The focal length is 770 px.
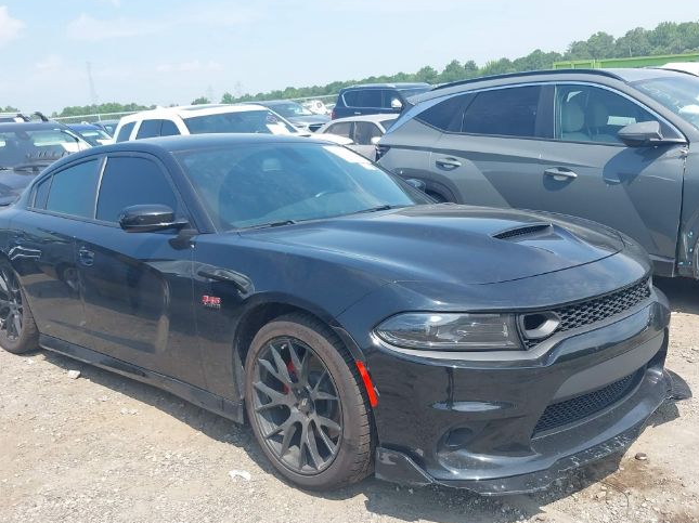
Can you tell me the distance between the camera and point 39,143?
372 inches

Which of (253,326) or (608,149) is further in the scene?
(608,149)

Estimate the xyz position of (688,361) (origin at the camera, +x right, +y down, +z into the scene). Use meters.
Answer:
(2.10, 0.62, 4.77)

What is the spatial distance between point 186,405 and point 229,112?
23.7 feet

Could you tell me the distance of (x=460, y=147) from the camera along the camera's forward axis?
22.1 feet

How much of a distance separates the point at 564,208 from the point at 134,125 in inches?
285

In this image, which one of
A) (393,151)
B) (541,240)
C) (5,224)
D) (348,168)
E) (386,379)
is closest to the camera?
(386,379)

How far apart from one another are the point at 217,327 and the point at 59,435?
55.4 inches

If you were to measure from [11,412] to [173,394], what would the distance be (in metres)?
1.21

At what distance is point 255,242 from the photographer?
3708mm

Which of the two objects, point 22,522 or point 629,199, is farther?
point 629,199

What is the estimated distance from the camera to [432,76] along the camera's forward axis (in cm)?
5193

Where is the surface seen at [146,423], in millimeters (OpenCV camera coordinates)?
(-1172, 941, 4451)

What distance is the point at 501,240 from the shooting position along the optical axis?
3.49m

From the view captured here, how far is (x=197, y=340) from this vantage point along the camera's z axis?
386cm

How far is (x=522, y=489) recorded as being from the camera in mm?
2898

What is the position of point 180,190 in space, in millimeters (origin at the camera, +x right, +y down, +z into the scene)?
(-896, -378, 4128)

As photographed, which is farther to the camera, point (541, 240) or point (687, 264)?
point (687, 264)

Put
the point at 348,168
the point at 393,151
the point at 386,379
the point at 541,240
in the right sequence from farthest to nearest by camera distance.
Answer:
1. the point at 393,151
2. the point at 348,168
3. the point at 541,240
4. the point at 386,379

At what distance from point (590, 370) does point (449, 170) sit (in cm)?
382

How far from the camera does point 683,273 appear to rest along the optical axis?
18.0ft

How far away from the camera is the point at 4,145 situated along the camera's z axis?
9.24 meters

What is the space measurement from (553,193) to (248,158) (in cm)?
273
